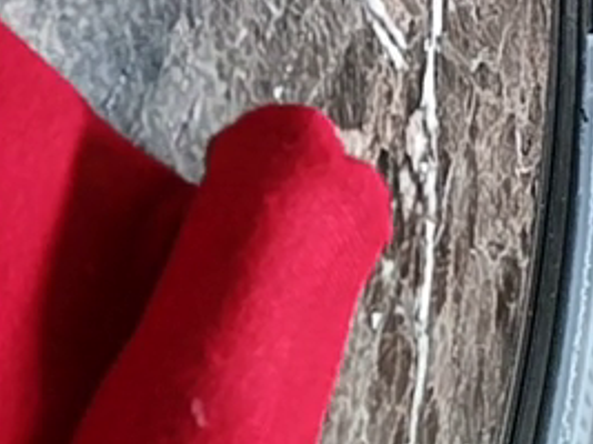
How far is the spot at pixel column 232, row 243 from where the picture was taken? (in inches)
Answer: About 3.4 inches from the camera.
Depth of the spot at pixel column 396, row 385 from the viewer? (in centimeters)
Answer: Looks like 17.0 centimeters.
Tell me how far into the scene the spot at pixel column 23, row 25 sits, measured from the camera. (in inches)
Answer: Its depth is about 3.4 inches.
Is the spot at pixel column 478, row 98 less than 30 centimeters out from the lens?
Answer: yes
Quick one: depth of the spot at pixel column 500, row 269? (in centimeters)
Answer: 23.0 centimeters or so.
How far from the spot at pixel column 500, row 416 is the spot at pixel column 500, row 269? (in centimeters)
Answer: Approximately 4.7 centimeters.
